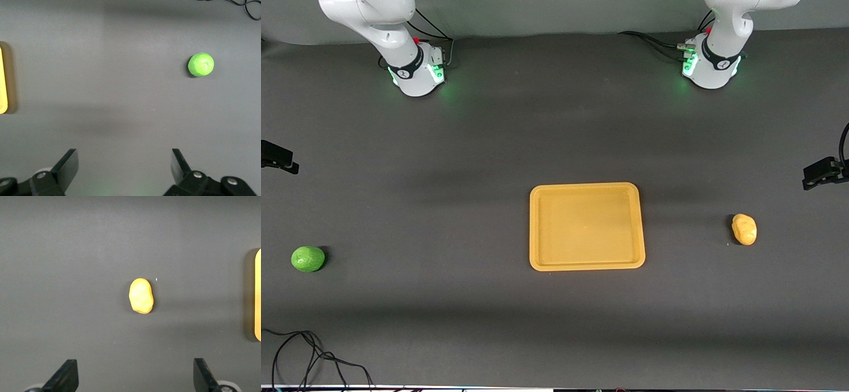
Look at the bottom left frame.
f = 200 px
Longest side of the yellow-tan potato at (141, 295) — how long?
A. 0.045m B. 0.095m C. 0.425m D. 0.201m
B
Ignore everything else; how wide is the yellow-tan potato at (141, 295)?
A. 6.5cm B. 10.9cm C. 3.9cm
A
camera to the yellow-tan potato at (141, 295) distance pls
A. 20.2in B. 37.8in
A
